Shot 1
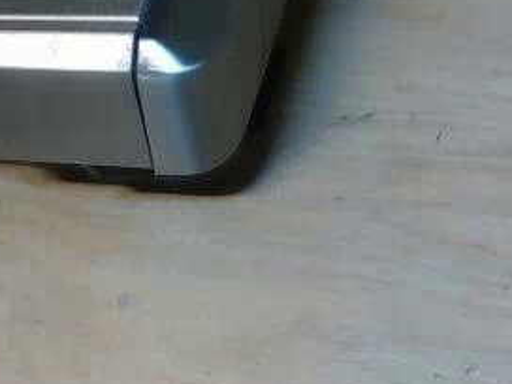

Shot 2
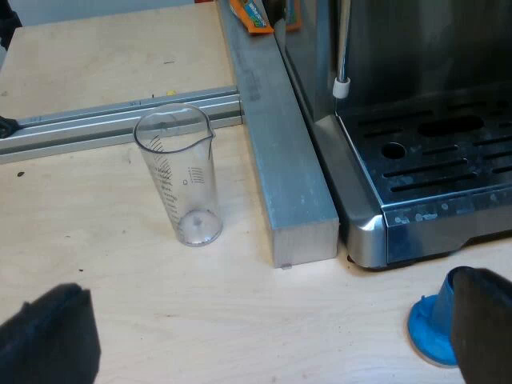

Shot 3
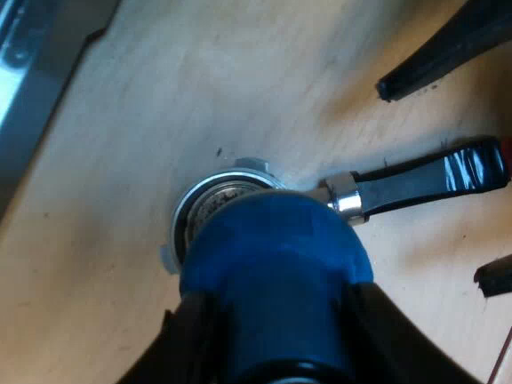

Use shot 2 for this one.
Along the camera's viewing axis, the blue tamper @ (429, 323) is 32.9 cm out.
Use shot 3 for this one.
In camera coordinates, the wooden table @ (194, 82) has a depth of 27.3 cm.
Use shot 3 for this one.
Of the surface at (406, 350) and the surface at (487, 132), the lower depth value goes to the surface at (406, 350).
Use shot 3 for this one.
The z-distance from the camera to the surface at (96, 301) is 26.2 cm.
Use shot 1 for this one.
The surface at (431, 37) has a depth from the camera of 38.4 cm.
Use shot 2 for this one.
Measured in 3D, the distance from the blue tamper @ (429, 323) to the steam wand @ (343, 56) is 20.9 cm.
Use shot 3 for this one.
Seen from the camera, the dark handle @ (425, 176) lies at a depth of 25.3 cm.
